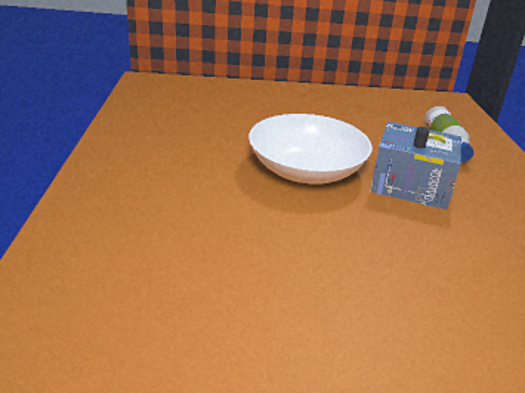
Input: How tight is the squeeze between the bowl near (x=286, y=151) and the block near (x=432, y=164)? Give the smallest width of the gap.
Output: About 1.1 centimeters
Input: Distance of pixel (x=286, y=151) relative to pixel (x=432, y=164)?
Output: About 23.5 centimeters
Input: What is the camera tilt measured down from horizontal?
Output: About 34 degrees
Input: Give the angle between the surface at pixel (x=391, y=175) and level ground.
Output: About 90 degrees
